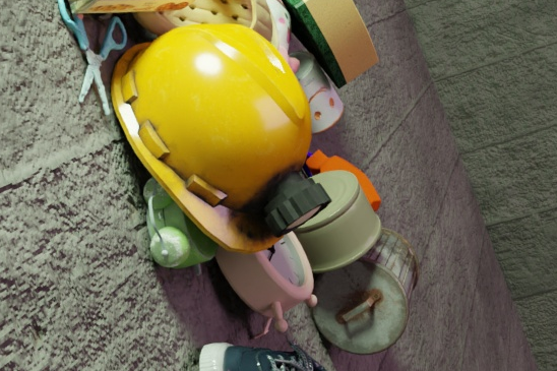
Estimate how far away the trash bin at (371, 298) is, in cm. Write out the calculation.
Edges: (383, 228), (383, 351)
Real size ~ 17.4 cm
Size in the image = 351 - 228 = 123 px
Focal length ~ 930 px
Depth = focal length * real size / size in the image = 930 * 17.4 / 123 = 131.6 cm
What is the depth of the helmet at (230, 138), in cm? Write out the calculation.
Edges: (172, 28), (265, 249)
Real size ~ 24.2 cm
Size in the image = sqrt((265 - 172)**2 + (249 - 28)**2) = 240 px
Depth = focal length * real size / size in the image = 930 * 24.2 / 240 = 93.8 cm
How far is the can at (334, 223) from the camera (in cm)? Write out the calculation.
Edges: (312, 176), (353, 262)
Real size ~ 12.7 cm
Size in the image = sqrt((353 - 312)**2 + (262 - 176)**2) = 95 px
Depth = focal length * real size / size in the image = 930 * 12.7 / 95 = 124.3 cm
